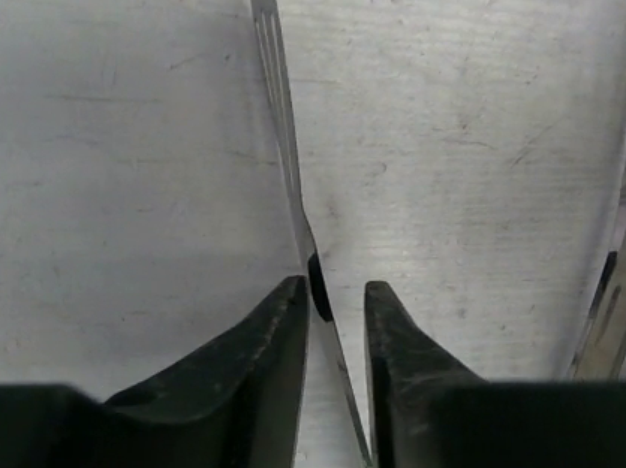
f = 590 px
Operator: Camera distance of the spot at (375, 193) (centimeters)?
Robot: 17.1cm from the camera.
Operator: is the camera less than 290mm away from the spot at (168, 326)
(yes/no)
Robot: yes
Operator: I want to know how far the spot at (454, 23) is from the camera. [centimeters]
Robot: Approximately 16.0cm.
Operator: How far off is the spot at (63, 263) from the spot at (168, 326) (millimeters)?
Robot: Roughly 34mm in a straight line.
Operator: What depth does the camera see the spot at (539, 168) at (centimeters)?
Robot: The depth is 17.5cm.
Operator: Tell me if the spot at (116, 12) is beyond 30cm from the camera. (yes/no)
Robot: no
